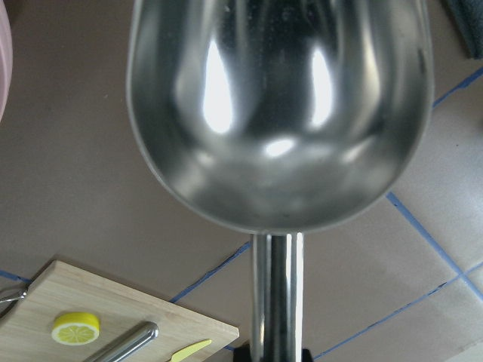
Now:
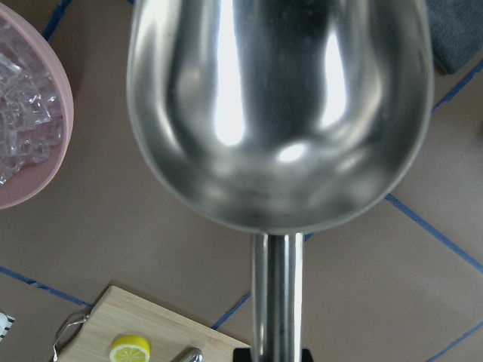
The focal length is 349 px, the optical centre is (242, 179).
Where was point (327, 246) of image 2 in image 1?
hidden
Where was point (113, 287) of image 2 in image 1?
[58, 263]
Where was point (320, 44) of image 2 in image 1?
moved
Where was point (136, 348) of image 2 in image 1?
[84, 326]
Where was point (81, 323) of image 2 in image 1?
[16, 300]
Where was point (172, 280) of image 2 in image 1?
[130, 255]
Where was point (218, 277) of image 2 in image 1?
[183, 253]
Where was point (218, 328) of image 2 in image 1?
[177, 301]
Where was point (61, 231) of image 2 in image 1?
out of view
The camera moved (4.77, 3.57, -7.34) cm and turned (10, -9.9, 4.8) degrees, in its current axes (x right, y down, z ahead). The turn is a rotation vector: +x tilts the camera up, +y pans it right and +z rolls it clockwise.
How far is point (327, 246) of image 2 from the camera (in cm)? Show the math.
Same point in image 1: hidden, so can't triangulate
Depth by eye ≈ 50.7 cm
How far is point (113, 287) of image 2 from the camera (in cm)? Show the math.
Same point in image 1: (58, 263)
Lens distortion: small
Without the rotation = (58, 263) rotated by (-10, 9.9, -4.8) degrees = (131, 335)
Disparity in y = 335 - 287 = 48 px
Pixels from centre = 335 - 179 = 156 px
Depth = (focal length * move down - pixels from centre * move ahead) / disparity = (349 * 3.57 - 156 * (-7.34)) / 48 = (1245.93 - (-1145.04)) / 48 = 2390.97 / 48 = 49.8 cm
